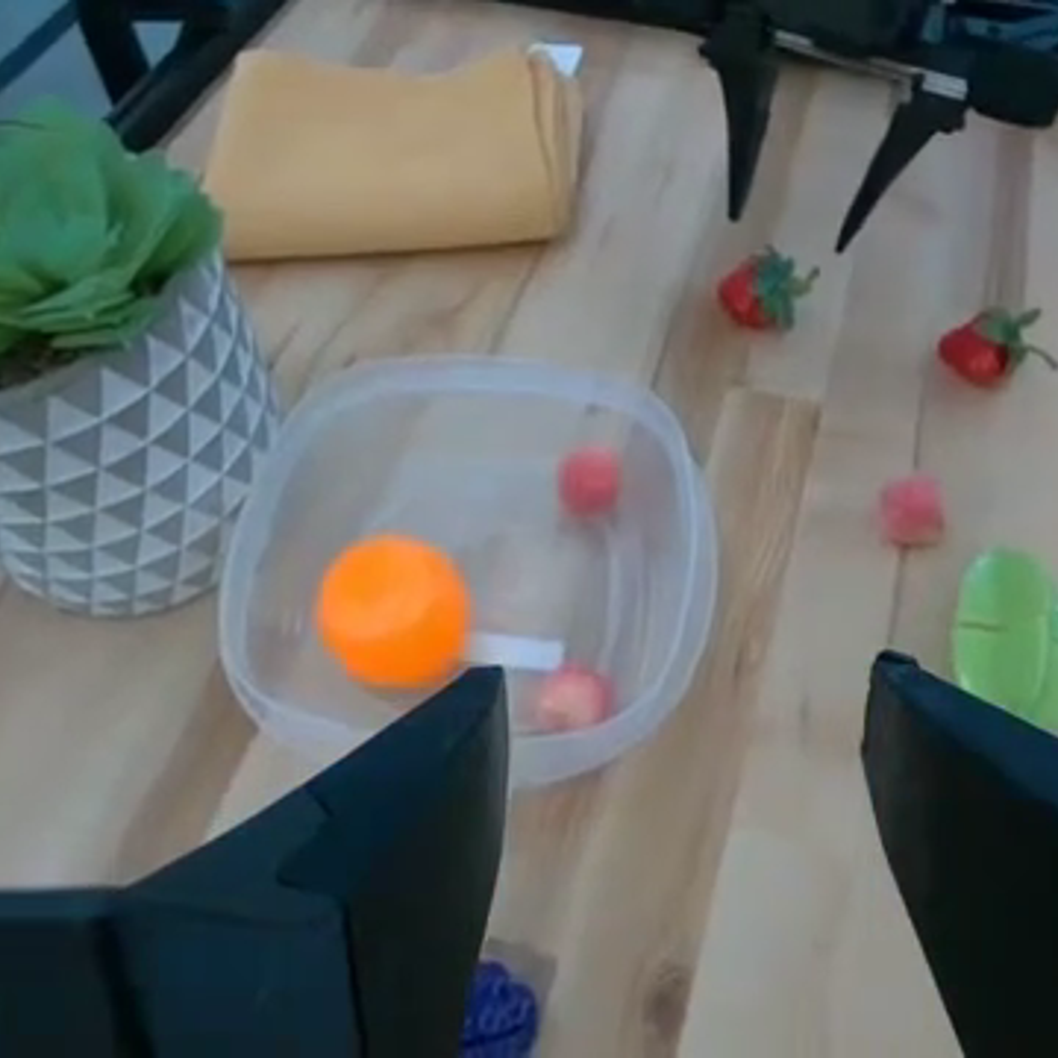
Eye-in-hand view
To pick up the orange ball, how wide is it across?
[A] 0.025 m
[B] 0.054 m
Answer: B
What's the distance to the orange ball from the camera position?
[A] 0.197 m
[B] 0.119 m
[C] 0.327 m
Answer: C
